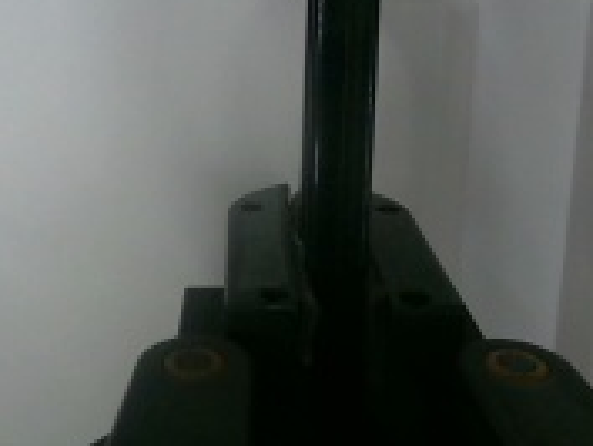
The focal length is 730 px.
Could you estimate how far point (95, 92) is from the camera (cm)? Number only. 14.3
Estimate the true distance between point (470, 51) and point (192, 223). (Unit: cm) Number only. 7.1
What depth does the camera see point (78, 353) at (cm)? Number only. 16.0
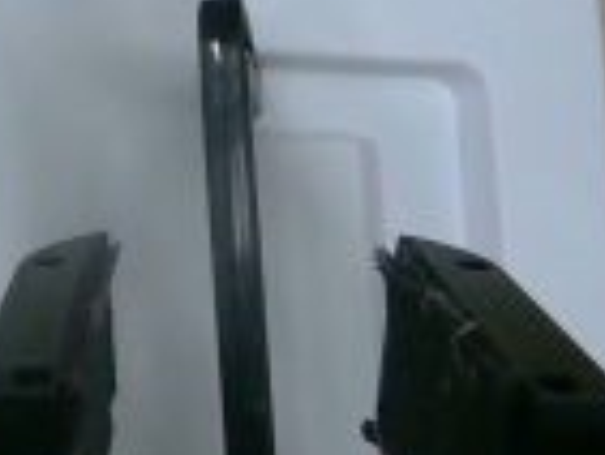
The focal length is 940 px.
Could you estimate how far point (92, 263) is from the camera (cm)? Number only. 9.9
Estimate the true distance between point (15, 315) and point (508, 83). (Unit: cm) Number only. 14.6
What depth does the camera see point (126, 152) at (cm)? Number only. 16.6
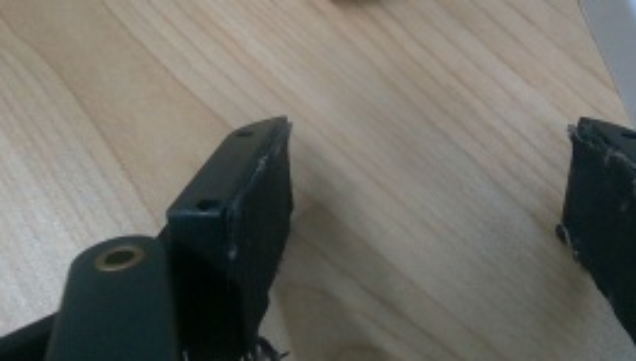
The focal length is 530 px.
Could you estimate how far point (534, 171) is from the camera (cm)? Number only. 10.9
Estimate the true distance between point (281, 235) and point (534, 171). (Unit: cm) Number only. 5.5
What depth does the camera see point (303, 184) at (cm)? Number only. 11.4
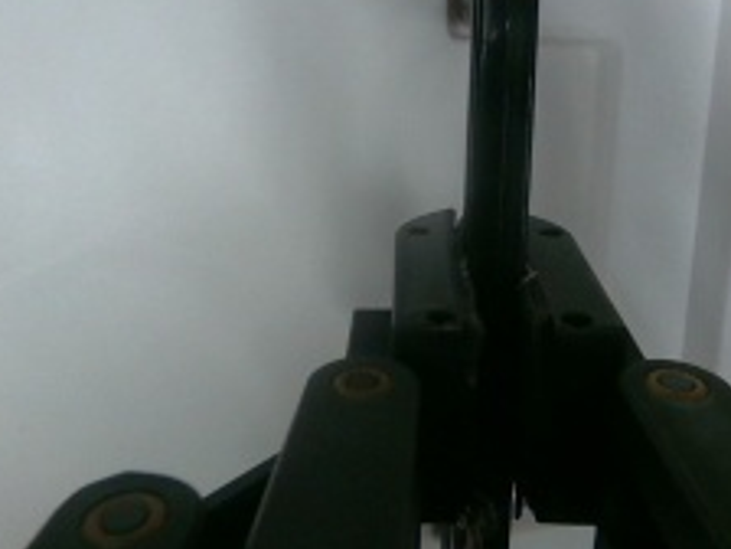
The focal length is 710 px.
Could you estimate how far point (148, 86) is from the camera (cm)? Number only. 13.8
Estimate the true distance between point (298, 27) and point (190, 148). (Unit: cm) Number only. 3.2
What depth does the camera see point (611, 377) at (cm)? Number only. 7.7
